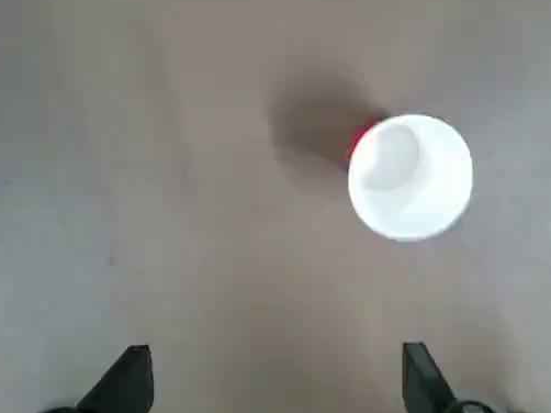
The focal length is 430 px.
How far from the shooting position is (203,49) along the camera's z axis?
30.8 cm

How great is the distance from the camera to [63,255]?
0.36 metres

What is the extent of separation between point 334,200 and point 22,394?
0.33m

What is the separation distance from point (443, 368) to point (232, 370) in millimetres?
188

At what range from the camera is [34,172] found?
13.34 inches

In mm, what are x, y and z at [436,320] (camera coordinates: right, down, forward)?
(139, 98, 358)

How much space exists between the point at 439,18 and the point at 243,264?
9.42 inches

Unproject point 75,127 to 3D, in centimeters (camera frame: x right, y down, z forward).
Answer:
(-15.0, -5.9, 32.8)

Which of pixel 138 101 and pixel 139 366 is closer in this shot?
pixel 139 366

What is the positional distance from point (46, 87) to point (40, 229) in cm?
11.2

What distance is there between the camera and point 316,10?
296mm

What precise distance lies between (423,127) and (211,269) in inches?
7.85

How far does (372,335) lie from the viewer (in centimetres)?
36.5

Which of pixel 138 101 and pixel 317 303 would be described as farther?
pixel 317 303

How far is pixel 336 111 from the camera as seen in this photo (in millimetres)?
315

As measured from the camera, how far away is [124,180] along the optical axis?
0.34 meters

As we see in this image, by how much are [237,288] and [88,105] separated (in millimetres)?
182

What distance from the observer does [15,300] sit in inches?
14.56

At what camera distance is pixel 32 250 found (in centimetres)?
35.7

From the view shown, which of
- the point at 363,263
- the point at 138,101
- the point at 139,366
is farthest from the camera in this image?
the point at 363,263

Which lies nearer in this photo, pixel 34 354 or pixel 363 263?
pixel 363 263

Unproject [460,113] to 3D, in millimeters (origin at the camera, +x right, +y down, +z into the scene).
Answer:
(140, -70, 311)

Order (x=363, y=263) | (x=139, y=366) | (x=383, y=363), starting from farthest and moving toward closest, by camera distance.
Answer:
(x=383, y=363) > (x=363, y=263) > (x=139, y=366)
